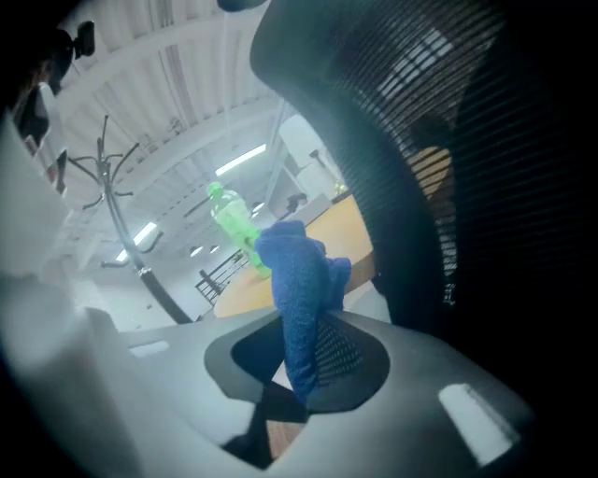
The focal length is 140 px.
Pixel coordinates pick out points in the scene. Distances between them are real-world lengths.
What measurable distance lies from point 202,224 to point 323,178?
5.159 m

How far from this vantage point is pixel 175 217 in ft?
11.161

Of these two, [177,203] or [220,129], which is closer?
[220,129]

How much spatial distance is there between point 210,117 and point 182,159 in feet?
2.756

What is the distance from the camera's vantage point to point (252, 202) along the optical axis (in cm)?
462.9

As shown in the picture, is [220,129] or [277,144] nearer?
[220,129]

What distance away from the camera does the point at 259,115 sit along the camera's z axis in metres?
2.011

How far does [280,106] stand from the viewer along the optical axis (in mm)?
2061

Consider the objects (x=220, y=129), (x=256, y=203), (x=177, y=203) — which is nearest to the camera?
(x=220, y=129)

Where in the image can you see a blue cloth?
(296,275)

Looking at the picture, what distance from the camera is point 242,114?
1.886m

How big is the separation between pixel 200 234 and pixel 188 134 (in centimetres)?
363.4

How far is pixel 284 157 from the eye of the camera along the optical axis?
3.967 m

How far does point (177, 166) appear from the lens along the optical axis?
2080 mm

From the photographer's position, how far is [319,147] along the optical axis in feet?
1.483

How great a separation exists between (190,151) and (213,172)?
157.5 cm

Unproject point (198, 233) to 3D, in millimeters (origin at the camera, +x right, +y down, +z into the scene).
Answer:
(-3597, -113, 4342)

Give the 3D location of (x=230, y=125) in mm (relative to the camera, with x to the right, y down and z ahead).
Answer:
(-1168, -1846, 1837)
